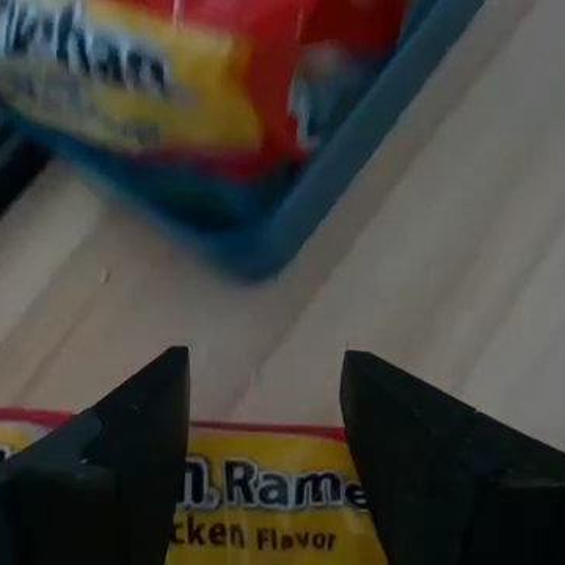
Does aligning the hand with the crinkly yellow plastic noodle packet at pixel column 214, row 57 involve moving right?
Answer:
no
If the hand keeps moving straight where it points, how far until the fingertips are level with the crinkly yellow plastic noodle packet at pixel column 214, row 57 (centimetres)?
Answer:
about 0.7cm
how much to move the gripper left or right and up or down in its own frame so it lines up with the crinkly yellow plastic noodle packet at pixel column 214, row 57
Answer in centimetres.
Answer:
1.2cm to the left, 6.4cm up
